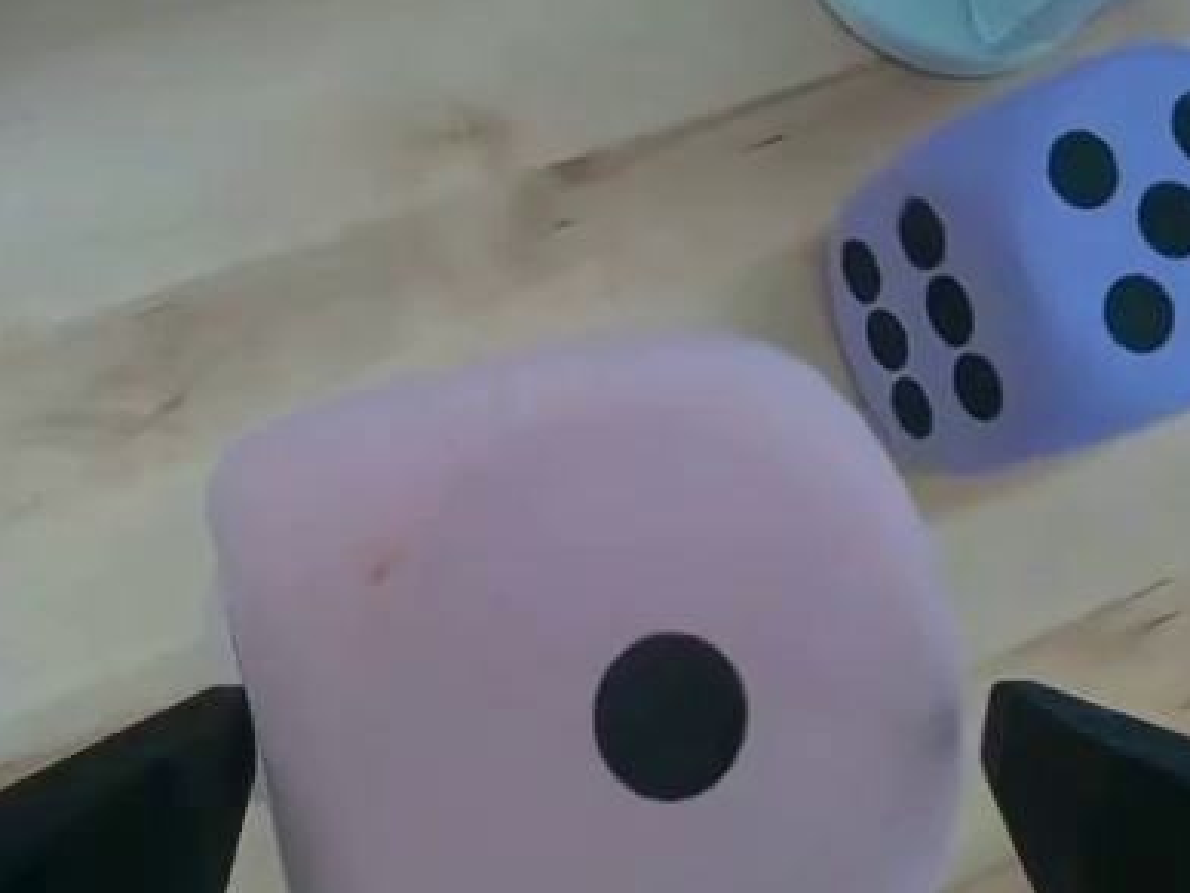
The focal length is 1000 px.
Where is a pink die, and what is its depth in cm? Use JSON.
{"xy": [587, 612], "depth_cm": 10.7}
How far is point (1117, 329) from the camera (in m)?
0.21
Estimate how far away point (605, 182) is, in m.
0.28
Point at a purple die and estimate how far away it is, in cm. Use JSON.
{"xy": [1078, 250], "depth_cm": 20.7}
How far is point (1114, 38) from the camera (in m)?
0.30
